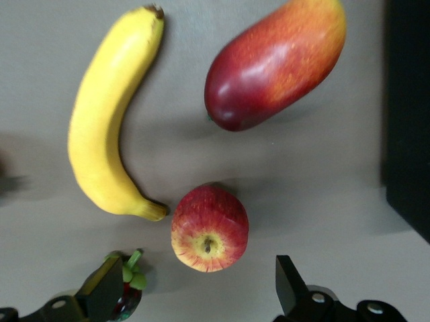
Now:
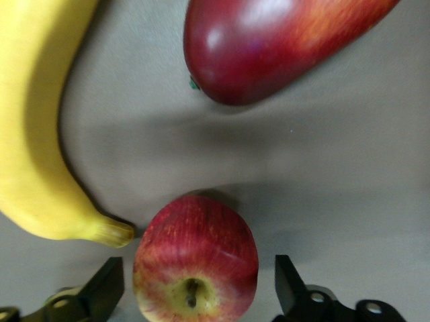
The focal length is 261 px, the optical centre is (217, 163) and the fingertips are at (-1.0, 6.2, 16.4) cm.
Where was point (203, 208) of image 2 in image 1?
[214, 193]
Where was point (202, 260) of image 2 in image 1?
[214, 223]
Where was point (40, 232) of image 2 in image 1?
[109, 209]
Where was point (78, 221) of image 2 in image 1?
[132, 202]
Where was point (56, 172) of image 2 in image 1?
[118, 170]
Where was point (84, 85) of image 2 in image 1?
[137, 113]
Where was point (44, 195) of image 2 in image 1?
[113, 185]
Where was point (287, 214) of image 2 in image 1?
[270, 198]
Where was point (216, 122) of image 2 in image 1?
[222, 137]
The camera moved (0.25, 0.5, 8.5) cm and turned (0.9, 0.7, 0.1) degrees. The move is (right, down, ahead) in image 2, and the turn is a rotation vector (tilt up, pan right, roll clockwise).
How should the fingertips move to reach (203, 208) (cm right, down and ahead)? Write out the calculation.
Same point in image 1: (214, 193)
Lens distortion: small
Without the rotation = (214, 193) rotated by (-0.9, -0.7, -0.1) degrees = (211, 197)
Disparity in y = 197 - 208 = -11 px
Pixels from centre = 197 - 163 = 34 px
Depth = (focal length * move down - pixels from centre * move ahead) / disparity = (261 * 0.5 - 34 * 8.5) / (-11) = (130.5 - 289) / (-11) = -158.5 / (-11) = 14.4 cm
Right of the camera = (x - centre x) * depth / focal length = (203 - 217) * 14.4 / 261 = -0.8 cm
Down from the camera = (y - centre y) * depth / focal length = (208 - 163) * 14.4 / 261 = 2.5 cm
Offset = (right, down, depth) - fingertips = (-0.8, 2.5, 14.4) - (-1.0, 6.2, 16.4) = (0.2, -3.7, -2.0) cm
Would the fingertips close on that exact spot? no
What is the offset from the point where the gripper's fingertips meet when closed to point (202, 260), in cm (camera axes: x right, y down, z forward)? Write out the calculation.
Same point in image 1: (214, 223)
Lens distortion: small
Without the rotation = (214, 223) rotated by (-0.9, -0.7, -0.1) degrees = (211, 227)
Disparity in y = 227 - 260 = -33 px
Pixels from centre = 227 - 163 = 64 px
Depth = (focal length * move down - pixels from centre * move ahead) / disparity = (261 * 0.5 - 64 * 8.5) / (-33) = (130.5 - 544) / (-33) = -413.5 / (-33) = 12.5 cm
Right of the camera = (x - centre x) * depth / focal length = (202 - 217) * 12.5 / 261 = -0.7 cm
Down from the camera = (y - centre y) * depth / focal length = (260 - 163) * 12.5 / 261 = 4.6 cm
Offset = (right, down, depth) - fingertips = (-0.7, 4.6, 12.5) - (-1.0, 6.2, 16.4) = (0.3, -1.6, -3.9) cm
Would the fingertips close on that exact spot? no
